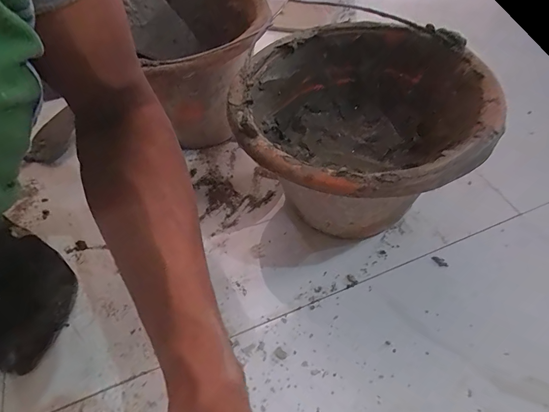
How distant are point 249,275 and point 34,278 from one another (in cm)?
25.1

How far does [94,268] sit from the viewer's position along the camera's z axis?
0.449 m

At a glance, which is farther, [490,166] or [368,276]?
[490,166]

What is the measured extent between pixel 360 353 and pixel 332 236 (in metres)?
0.142

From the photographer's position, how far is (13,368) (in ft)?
1.198

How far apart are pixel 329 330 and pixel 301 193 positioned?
150 millimetres

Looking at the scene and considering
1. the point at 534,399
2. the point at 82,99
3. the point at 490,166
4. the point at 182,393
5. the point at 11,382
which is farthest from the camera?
the point at 490,166

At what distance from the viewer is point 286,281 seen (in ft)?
1.383

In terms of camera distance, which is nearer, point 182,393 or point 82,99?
point 182,393

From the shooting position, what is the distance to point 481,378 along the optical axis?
34.8cm

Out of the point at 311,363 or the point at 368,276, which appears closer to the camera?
the point at 311,363

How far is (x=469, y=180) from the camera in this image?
1.661 feet

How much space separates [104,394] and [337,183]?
1.001 ft

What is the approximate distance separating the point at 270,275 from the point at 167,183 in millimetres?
200

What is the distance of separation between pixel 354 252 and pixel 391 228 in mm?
59

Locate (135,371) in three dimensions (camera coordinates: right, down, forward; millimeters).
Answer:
(-142, 169, 368)

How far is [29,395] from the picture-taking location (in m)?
0.362

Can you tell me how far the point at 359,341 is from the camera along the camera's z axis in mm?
373

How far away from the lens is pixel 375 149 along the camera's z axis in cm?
46.6

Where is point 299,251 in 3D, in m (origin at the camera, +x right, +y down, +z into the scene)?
(0.031, 0.056, 0.448)

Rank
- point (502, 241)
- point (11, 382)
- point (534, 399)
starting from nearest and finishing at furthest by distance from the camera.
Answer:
point (534, 399), point (11, 382), point (502, 241)

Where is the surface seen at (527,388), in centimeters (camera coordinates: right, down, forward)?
(23.9, 17.2, 34.1)

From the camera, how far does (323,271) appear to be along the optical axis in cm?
42.3
